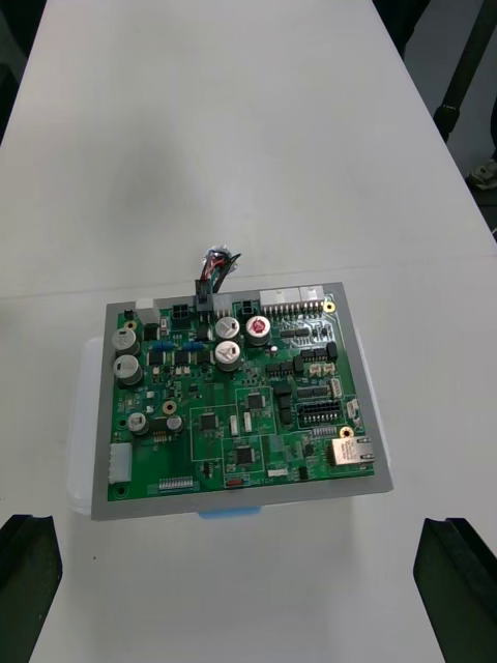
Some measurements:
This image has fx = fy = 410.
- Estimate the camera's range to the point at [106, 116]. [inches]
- 27.2 inches
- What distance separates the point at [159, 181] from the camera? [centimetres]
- 60.6 centimetres
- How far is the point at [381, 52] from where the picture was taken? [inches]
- 30.1 inches
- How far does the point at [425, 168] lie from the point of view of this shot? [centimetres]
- 60.1 centimetres
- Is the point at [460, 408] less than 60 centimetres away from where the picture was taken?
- yes
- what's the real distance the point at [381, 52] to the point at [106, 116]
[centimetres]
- 52.8 centimetres
